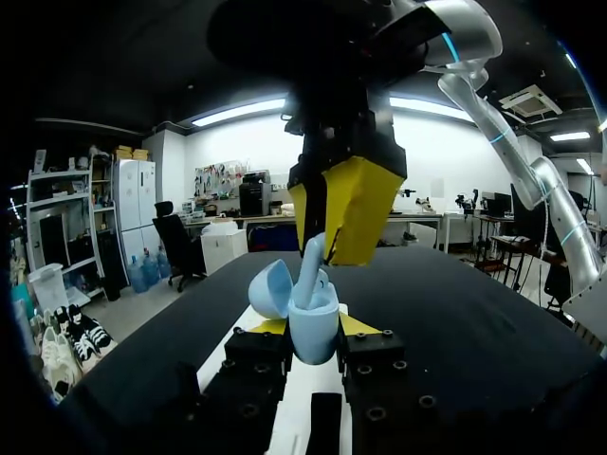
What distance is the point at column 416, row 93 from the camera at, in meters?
Depth: 2.198 meters.
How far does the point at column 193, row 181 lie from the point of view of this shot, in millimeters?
Somewhere near 3156 millimeters.
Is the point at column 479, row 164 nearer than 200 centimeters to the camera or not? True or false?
False
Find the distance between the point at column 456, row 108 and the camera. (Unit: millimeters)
I'd say 2134 millimeters.
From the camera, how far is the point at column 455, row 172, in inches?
It's roughly 106.7 inches from the lens.
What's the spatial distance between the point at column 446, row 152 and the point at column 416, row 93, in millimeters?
About 1125 millimeters apart.
